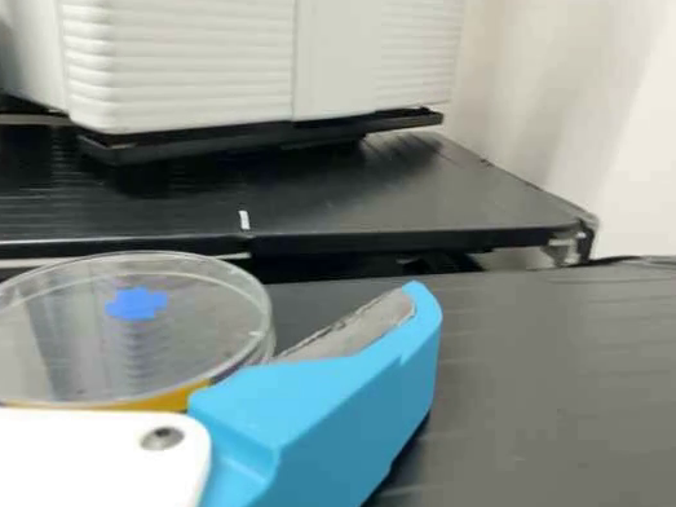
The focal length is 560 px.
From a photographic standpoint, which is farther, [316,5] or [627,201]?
[627,201]

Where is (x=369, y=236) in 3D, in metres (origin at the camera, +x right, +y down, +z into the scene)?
(0.017, -0.009, 0.299)

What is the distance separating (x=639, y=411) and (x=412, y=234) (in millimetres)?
162

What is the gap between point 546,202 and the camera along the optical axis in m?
0.359

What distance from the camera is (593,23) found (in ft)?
1.308

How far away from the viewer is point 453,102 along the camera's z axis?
57.2cm

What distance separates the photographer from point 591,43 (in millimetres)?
403

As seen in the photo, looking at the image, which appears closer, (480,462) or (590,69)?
(480,462)

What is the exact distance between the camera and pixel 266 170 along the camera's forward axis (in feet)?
1.271

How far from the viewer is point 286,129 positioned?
38.5 cm

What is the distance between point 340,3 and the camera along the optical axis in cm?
36.9

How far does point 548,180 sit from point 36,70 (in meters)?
0.374

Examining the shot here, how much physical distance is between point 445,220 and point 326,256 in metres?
0.074

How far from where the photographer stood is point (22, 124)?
45.1 cm

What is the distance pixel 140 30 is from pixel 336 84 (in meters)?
0.144

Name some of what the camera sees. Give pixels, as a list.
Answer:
- lid (49, 339)

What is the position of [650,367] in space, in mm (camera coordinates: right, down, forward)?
(99, 36, 180)

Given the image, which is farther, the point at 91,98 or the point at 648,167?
the point at 648,167
